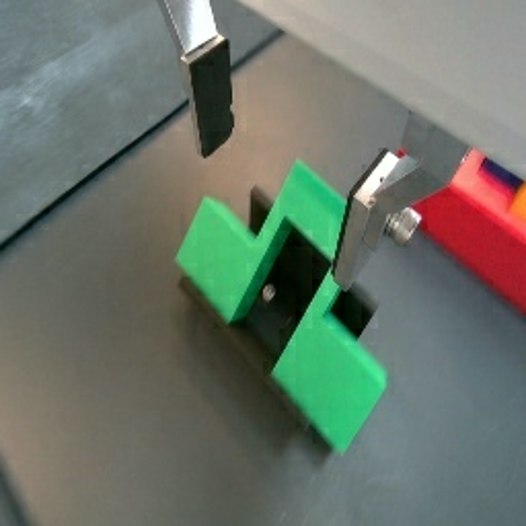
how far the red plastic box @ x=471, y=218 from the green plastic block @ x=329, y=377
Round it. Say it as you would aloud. eighteen centimetres
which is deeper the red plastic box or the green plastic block the red plastic box
